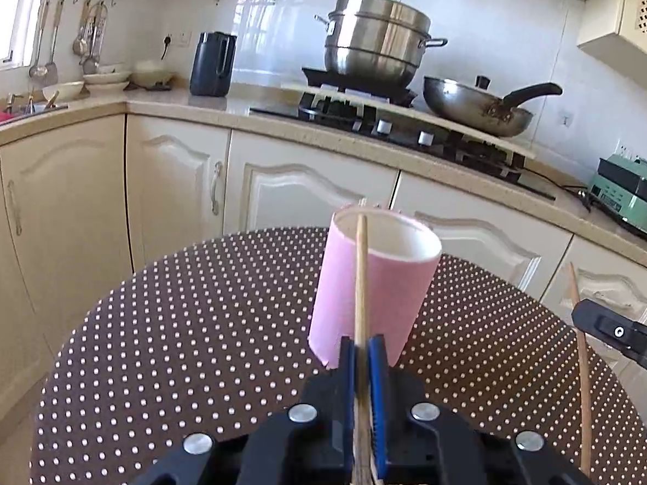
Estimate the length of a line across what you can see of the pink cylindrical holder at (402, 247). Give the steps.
Physical span ≈ 7.5 cm
Edges: (319, 280), (422, 301)
Apparent span = √((422 - 319)² + (301 - 280)²) = 105 px
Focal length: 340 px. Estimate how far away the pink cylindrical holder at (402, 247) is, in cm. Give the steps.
Distance = focal length × physical span / apparent span = 340 × 7.5 / 105 = 24.3 cm
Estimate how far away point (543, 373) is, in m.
0.30
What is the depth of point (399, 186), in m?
0.69
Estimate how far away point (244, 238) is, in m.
0.40
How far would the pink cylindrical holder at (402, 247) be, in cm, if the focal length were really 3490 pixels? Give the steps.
Distance = focal length × physical span / apparent span = 3490 × 7.5 / 105 = 249.3 cm
